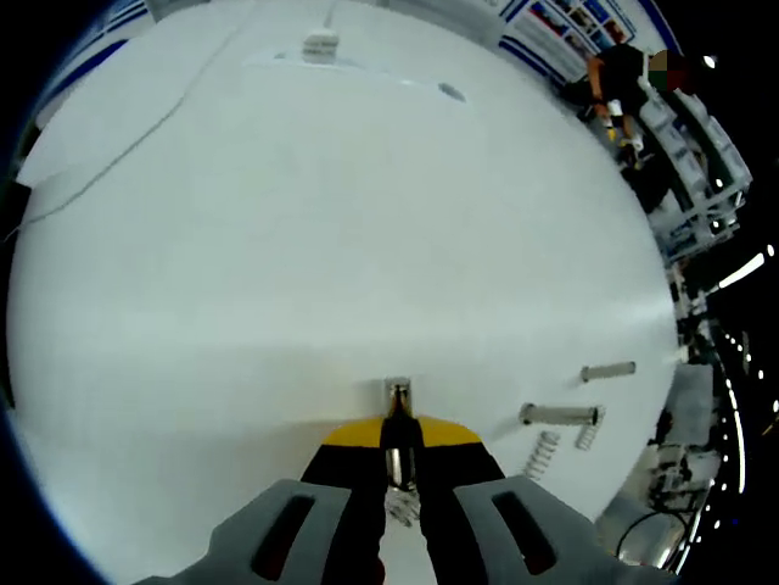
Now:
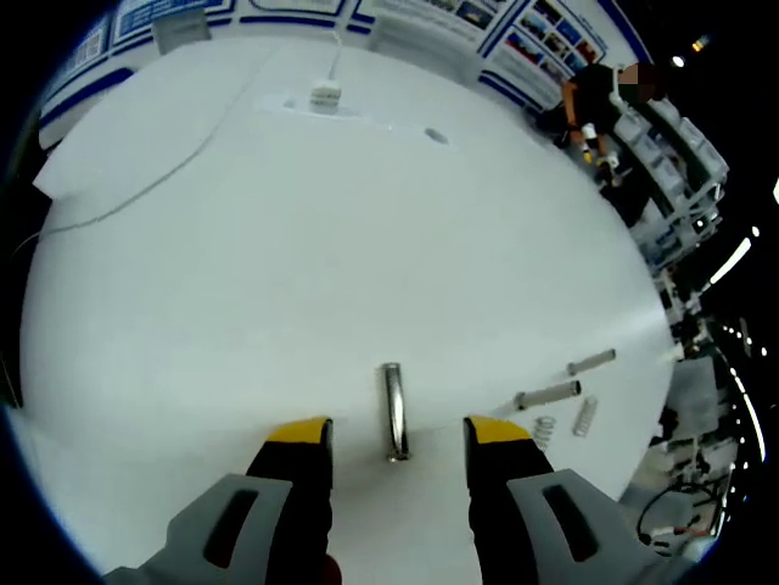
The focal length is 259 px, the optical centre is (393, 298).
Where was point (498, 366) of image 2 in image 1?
[509, 380]
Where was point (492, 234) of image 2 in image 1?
[513, 214]
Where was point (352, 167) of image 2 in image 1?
[346, 125]
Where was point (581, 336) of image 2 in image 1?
[596, 338]
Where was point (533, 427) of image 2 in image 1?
[535, 442]
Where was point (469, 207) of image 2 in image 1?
[488, 180]
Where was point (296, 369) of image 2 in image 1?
[263, 396]
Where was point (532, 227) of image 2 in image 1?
[556, 207]
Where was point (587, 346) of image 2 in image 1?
[601, 349]
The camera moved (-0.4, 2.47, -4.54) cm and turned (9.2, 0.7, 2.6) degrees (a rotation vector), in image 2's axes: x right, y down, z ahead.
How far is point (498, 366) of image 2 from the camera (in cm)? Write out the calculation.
In image 1: (509, 380)
Lens distortion: too large to triangulate
Depth by eye ≈ 20.6 cm
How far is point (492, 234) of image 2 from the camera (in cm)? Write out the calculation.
In image 1: (513, 214)
Lens distortion: too large to triangulate
Depth by eye ≈ 28.3 cm
